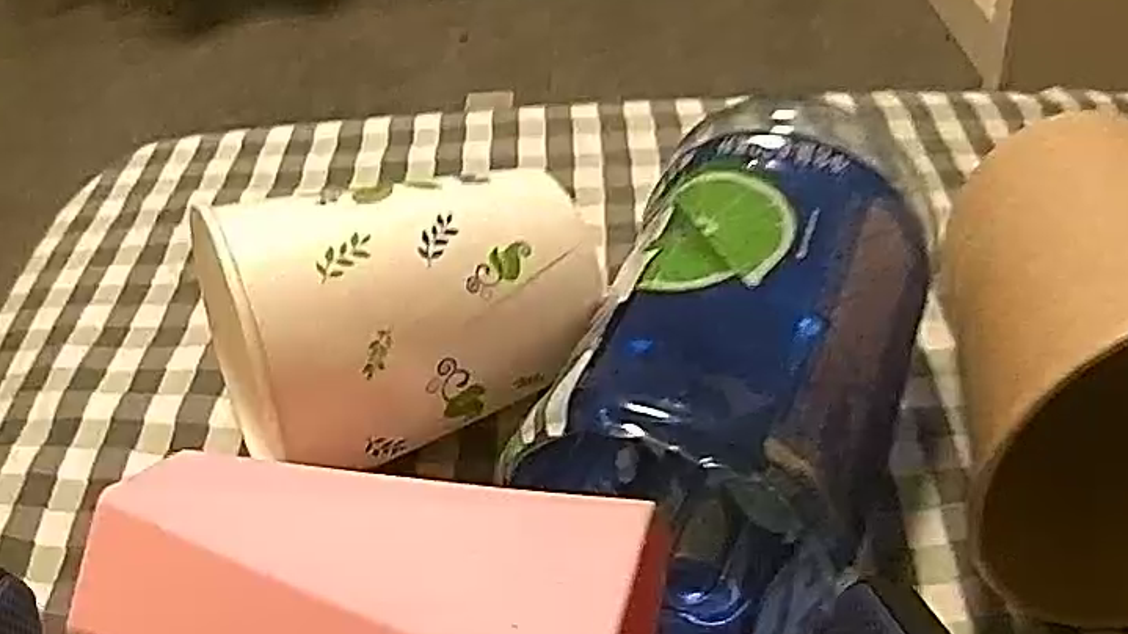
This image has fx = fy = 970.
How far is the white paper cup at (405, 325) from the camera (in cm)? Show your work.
True span ~ 5.6 cm
Edges: (389, 185), (420, 445)
Span in the image = sqrt((420 - 389)**2 + (445 - 185)**2) = 262 px
Depth = focal length * true span / span in the image = 970 * 5.6 / 262 = 20.7 cm
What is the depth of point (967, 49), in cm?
130.1
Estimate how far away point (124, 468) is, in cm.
23.7
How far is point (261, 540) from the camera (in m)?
0.149
